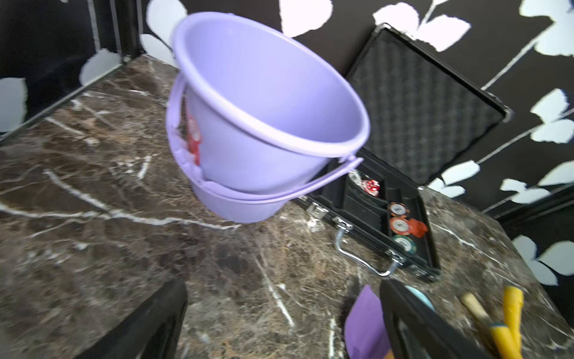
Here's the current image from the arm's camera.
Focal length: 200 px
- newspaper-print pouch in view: No
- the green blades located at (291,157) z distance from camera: No green blades in view
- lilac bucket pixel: (263,108)
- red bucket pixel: Not in this picture
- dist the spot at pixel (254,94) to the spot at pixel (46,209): 26.9 centimetres
